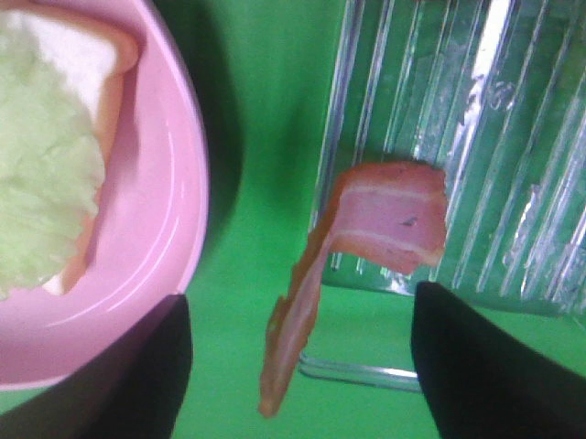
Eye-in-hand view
In gripper coordinates, the vertical delta from the gripper's pointing axis to the bread slice is 6.4 cm up.
In the pointing direction, the distance still to close between the jaws and the bread slice is 5.9 cm.
In this image, the plate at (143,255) sits on the gripper's left.
The bacon lies ahead of the gripper tips, along the gripper axis, by 7.5 cm.
To grasp the bread slice, the jaws have to slide left.
In this image, the bacon sits on the gripper's right.
Measured along the approach axis, the fingertips are short of the plate by 8.1 cm.
